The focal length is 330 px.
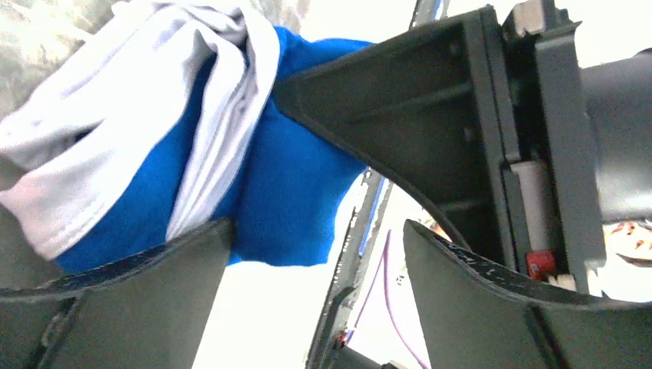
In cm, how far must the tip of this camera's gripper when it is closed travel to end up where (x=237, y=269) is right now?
5.9

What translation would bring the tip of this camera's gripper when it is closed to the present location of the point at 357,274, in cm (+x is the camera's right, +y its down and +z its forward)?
(4.6, 9.4, 26.9)

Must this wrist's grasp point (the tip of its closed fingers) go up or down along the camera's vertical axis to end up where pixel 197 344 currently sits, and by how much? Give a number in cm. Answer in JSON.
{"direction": "down", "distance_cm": 3.9}

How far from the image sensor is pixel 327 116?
0.428 ft

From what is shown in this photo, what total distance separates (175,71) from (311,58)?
2.10 inches

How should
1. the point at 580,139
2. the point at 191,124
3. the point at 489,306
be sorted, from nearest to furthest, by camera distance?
the point at 489,306, the point at 580,139, the point at 191,124

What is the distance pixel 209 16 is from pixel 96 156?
58 mm

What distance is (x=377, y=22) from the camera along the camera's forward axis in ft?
0.792

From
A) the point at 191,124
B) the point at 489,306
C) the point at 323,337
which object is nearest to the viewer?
the point at 489,306

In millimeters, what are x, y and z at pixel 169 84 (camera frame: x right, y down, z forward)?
(-50, -33, 106)

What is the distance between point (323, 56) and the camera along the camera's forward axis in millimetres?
134

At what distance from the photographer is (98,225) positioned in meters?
0.094

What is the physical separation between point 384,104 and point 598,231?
76 mm

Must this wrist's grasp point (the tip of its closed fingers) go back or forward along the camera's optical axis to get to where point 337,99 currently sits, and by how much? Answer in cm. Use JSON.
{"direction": "back", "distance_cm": 2.1}

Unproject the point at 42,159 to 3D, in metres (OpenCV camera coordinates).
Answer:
(-0.072, -0.007, 0.084)

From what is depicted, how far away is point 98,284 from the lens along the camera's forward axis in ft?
0.236

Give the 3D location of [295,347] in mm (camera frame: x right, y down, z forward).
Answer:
(-28, 152, 311)

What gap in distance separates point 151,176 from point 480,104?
4.16 inches

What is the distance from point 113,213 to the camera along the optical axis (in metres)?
0.097

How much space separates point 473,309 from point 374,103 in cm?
7.7

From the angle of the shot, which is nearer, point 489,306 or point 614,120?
point 489,306

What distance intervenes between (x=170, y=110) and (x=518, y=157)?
0.367 ft

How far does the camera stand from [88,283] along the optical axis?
75mm

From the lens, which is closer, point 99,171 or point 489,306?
point 489,306

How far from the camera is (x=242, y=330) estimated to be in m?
0.207

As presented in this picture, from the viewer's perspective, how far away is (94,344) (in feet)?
0.211
